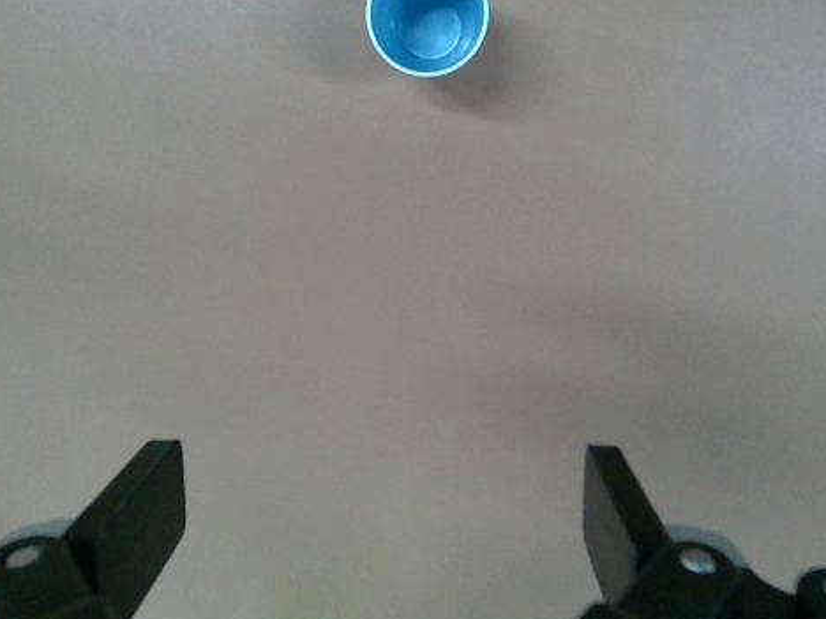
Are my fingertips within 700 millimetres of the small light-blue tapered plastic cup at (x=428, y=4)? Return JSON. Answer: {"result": true}
